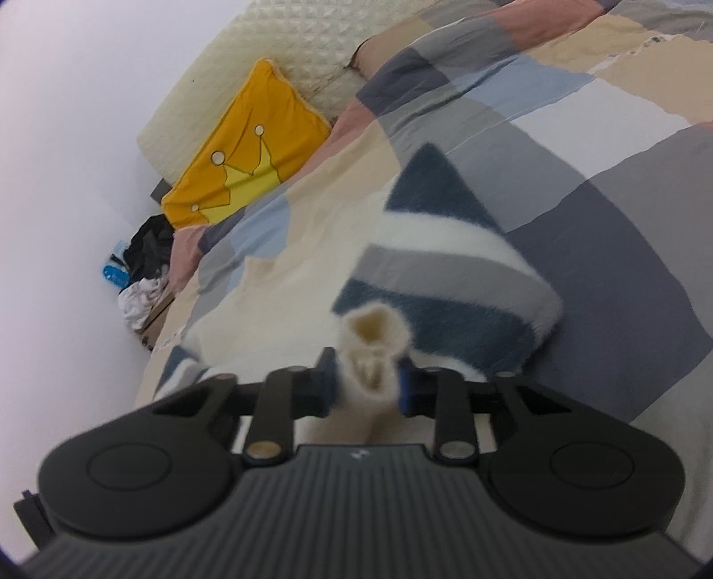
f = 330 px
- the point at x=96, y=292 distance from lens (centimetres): 104.4
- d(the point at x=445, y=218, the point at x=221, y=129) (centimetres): 85.8
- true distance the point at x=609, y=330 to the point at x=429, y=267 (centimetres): 12.8
